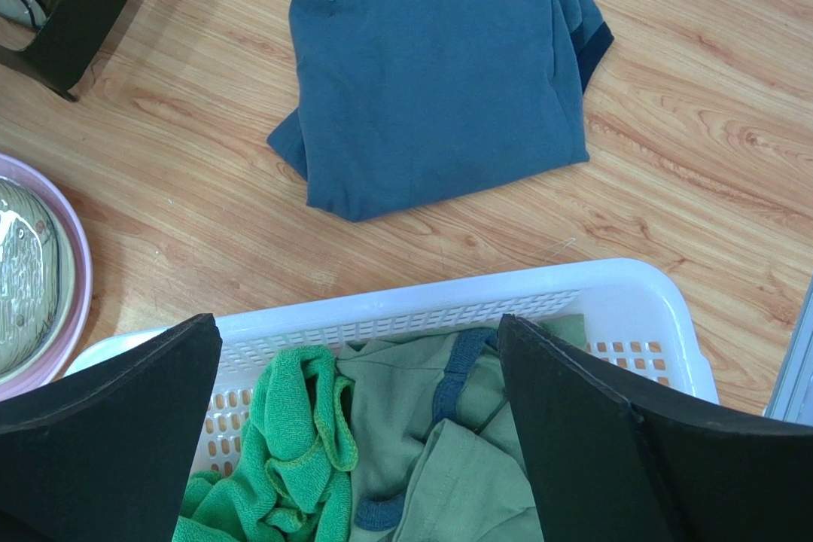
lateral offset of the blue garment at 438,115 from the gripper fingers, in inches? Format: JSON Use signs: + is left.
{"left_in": -2.2}

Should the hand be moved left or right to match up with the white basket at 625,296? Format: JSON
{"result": "right"}

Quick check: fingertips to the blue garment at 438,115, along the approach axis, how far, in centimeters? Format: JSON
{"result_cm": 22.9}

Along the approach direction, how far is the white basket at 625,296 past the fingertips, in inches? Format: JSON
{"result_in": 3.4}

